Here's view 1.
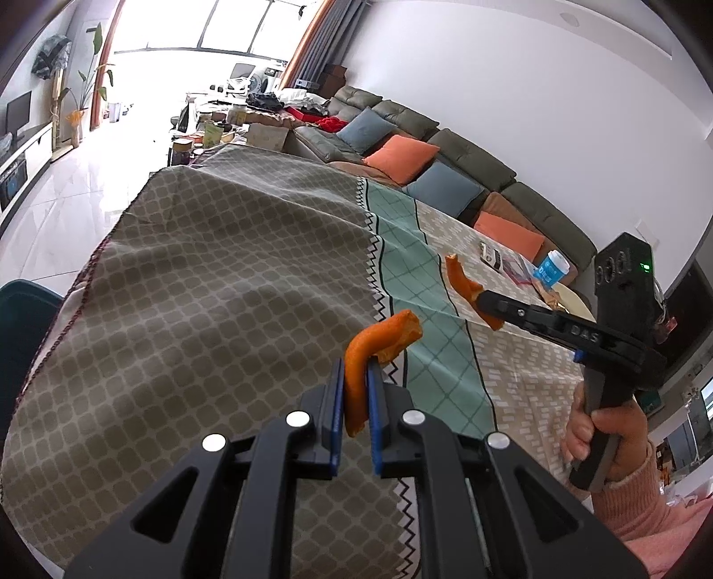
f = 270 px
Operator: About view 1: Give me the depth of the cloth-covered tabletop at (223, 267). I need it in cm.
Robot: 15.4
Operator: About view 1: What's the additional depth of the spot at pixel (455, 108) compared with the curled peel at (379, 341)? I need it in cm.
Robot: 154.9
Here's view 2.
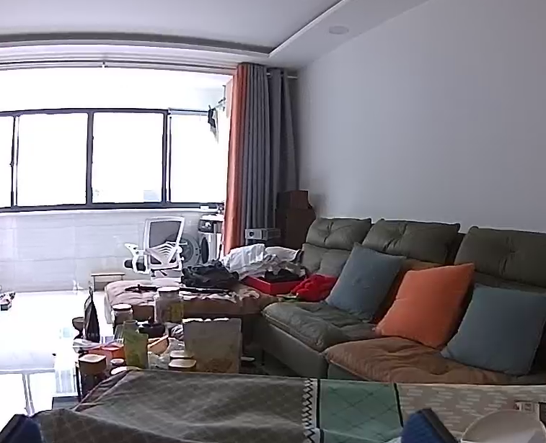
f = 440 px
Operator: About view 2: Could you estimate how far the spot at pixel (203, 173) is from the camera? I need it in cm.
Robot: 487.3
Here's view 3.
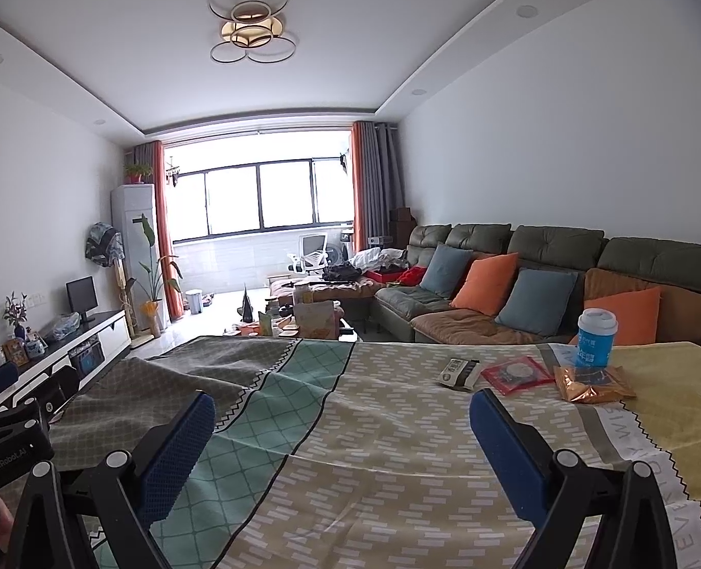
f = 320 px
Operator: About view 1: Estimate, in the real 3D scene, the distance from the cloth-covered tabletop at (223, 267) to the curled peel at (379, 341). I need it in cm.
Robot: 10.7
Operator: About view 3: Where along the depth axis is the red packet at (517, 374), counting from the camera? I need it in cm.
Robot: 31.1
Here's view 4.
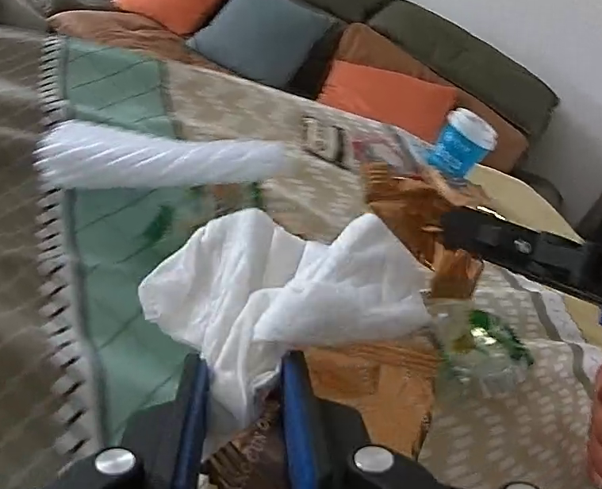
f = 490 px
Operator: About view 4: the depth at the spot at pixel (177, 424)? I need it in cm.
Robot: 8.6
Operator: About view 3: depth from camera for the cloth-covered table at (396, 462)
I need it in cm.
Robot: 21.0
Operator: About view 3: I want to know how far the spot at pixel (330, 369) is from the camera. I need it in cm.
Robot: 37.6
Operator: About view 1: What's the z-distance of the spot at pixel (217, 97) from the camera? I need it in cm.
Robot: 209.6
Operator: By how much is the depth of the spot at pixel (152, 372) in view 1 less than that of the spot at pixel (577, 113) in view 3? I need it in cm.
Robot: 113.3
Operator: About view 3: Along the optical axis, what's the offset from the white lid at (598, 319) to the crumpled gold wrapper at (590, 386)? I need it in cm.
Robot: -4.1
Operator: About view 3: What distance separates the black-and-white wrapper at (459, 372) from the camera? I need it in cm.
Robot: 32.7
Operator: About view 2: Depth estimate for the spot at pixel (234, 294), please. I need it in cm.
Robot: 245.6
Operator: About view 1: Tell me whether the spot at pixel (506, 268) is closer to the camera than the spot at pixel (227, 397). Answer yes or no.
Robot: No
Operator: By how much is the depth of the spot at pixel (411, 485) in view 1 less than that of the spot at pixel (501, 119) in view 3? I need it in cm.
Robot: 176.4
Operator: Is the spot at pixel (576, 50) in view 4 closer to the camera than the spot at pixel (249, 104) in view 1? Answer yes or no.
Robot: Yes
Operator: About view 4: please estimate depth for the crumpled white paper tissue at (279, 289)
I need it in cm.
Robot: 11.9
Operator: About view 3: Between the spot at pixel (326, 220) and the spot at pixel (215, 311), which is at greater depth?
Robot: spot at pixel (326, 220)
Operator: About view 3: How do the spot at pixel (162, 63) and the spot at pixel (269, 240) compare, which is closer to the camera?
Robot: spot at pixel (162, 63)
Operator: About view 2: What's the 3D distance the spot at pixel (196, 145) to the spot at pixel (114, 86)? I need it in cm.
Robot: 113.6
